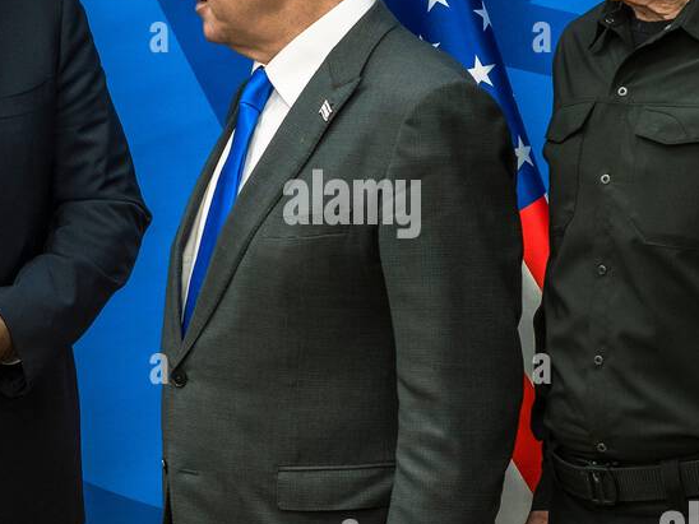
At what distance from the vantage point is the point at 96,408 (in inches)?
141

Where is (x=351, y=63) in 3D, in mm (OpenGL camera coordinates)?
(3, 272, -2137)

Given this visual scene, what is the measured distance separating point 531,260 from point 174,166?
3.03ft

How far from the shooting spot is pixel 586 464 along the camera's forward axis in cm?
221

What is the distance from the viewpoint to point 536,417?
233 centimetres

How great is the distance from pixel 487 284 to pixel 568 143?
1.17ft

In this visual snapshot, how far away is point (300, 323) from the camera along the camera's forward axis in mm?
2096

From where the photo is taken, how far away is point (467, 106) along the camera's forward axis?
2.06 meters

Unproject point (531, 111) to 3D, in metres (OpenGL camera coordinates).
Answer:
(0.41, 0.34, -3.50)

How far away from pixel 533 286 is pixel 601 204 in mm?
890

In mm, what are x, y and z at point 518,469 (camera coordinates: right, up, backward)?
(334, -411, -3091)

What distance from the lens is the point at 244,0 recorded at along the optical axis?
219 centimetres

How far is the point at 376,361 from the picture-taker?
2.12 meters

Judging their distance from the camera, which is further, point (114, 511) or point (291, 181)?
point (114, 511)

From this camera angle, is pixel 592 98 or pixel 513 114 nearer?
pixel 592 98

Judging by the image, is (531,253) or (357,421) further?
(531,253)

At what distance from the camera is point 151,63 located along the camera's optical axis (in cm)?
353

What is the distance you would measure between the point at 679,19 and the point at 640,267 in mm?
358

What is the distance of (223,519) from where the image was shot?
84.8 inches

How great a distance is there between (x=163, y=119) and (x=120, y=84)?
13cm

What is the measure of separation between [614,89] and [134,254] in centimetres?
84
